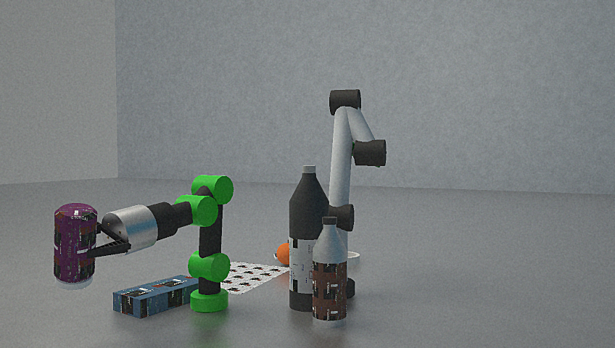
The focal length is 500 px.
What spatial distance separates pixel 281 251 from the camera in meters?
1.480

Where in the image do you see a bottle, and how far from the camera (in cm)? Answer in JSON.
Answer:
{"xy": [329, 278], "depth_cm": 95.8}

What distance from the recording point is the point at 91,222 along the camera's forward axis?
0.795 meters

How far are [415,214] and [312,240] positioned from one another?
1737 mm

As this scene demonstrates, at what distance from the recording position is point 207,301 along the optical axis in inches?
41.32

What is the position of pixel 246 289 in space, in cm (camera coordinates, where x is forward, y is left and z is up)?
(123.2, 15.0, -28.6)

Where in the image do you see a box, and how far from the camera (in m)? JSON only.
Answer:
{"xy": [154, 296], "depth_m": 1.045}

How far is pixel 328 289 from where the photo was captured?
3.148ft

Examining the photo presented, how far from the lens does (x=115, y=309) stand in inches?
41.98

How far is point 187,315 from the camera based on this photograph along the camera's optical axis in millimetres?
1042

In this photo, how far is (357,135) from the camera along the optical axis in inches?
47.24

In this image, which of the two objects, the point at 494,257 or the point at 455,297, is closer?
the point at 455,297

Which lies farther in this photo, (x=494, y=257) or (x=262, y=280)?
(x=494, y=257)

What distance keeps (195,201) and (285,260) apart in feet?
1.788

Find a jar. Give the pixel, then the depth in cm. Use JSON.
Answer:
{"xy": [74, 246], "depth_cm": 78.9}

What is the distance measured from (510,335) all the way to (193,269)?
2.122 feet

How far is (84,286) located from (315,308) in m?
0.421

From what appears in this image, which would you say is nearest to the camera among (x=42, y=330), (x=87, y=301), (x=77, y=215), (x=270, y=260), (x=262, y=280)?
(x=77, y=215)

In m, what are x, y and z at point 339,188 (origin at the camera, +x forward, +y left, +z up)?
(1.171, -0.074, -0.035)

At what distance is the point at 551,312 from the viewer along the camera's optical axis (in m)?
1.060
